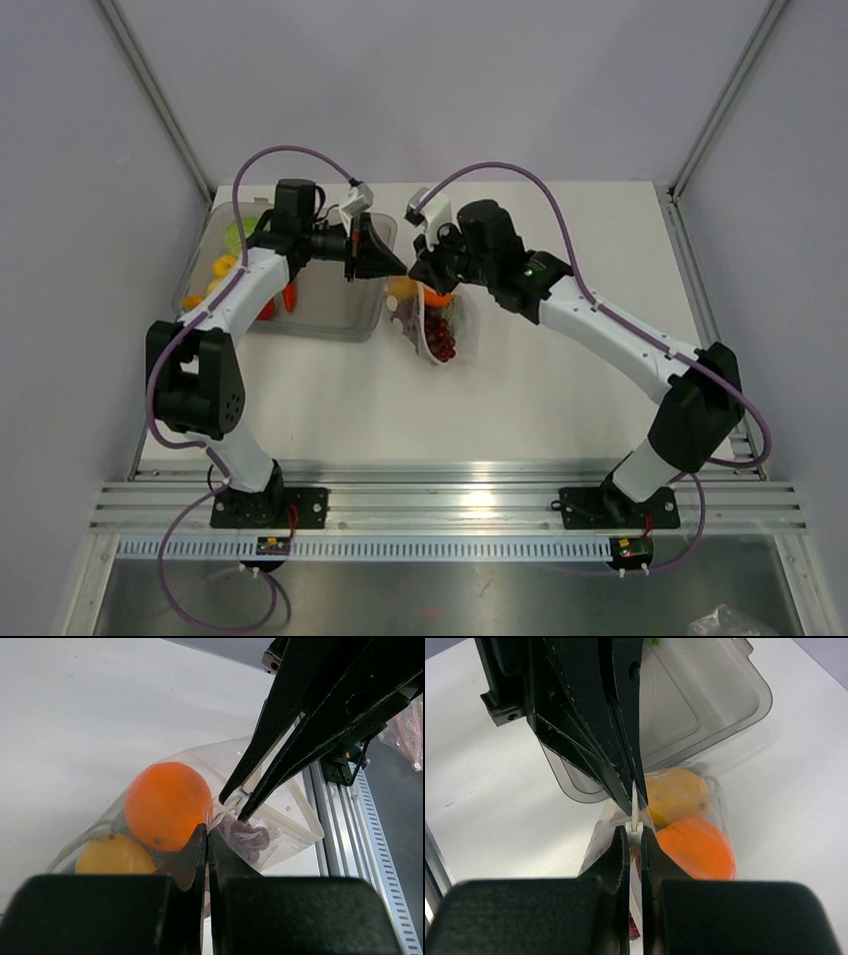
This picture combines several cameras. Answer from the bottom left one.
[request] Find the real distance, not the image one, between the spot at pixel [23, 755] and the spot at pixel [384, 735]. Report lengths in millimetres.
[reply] 813 millimetres
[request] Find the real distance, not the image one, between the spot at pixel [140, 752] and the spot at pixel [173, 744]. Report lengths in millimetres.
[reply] 64 millimetres
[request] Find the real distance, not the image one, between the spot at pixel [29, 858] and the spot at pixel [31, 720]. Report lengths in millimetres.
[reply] 231 millimetres
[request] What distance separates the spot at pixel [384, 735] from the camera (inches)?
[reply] 27.1 inches
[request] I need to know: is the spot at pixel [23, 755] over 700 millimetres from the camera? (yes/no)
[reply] no
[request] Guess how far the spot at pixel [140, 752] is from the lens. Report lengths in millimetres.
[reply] 443 millimetres
